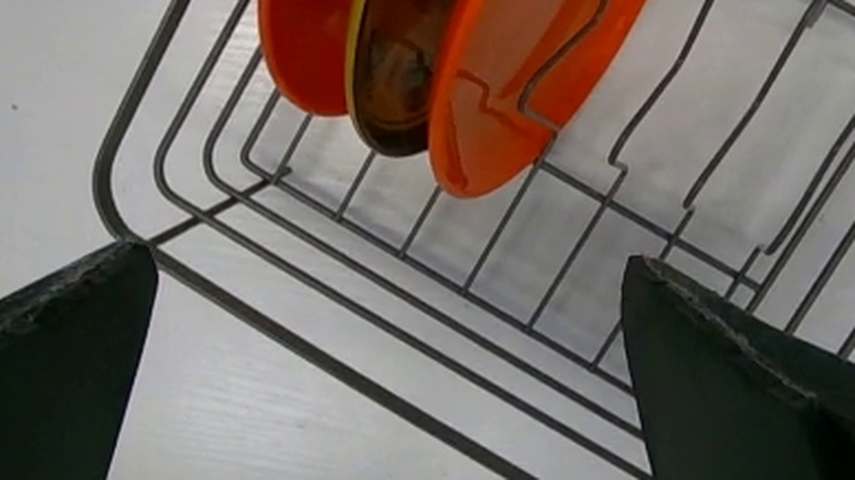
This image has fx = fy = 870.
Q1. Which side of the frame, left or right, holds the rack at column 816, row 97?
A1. right

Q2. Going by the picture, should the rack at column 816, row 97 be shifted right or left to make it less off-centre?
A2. left

